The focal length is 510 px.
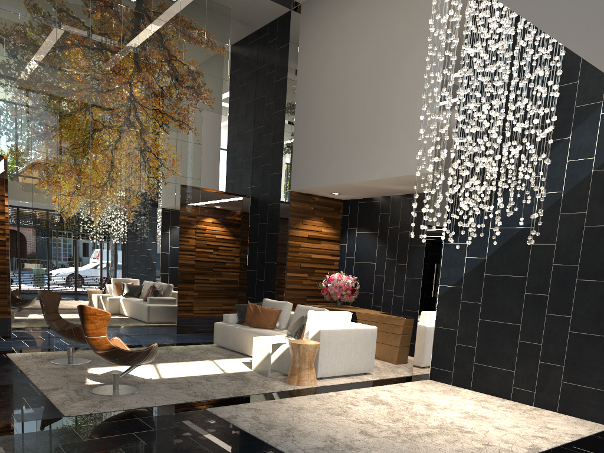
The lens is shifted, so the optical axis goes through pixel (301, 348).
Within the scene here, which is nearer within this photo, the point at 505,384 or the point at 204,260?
the point at 505,384

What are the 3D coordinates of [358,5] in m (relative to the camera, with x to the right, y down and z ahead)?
(0.86, -5.24, 7.76)

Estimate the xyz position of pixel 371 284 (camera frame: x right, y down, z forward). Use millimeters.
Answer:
(1316, -1218, 9576)

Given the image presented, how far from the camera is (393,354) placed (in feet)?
26.5

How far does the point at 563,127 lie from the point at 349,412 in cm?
384

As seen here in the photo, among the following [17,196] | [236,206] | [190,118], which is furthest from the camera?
[236,206]

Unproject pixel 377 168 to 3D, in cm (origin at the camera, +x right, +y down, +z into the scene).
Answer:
(112, -270, 761)

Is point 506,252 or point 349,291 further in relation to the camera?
point 349,291

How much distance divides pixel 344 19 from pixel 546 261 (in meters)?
5.24

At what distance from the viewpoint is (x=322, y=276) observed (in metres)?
10.1

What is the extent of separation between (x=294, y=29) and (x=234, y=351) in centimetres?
582

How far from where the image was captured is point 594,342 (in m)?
5.32

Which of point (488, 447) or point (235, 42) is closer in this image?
point (488, 447)

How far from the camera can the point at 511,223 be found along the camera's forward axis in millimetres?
5985

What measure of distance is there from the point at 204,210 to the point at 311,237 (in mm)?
4377

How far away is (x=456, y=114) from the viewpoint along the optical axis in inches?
201

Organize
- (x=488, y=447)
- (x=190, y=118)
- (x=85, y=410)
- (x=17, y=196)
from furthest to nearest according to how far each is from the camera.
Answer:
(x=190, y=118), (x=17, y=196), (x=85, y=410), (x=488, y=447)

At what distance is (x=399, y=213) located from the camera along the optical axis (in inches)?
353

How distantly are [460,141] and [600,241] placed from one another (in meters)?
1.81

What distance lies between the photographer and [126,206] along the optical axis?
7996 millimetres

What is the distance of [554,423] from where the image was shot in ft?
17.0

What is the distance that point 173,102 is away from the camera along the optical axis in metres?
8.19

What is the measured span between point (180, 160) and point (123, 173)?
1000 mm
